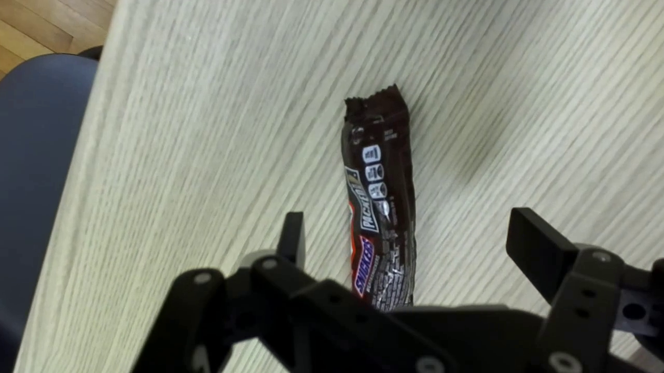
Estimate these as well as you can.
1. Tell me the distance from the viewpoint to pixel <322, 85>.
19.3 centimeters
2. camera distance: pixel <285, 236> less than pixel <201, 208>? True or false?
true
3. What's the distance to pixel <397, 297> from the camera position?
19.9 centimeters
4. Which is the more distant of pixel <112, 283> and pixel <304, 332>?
pixel <112, 283>
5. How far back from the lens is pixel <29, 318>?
26.3 centimeters
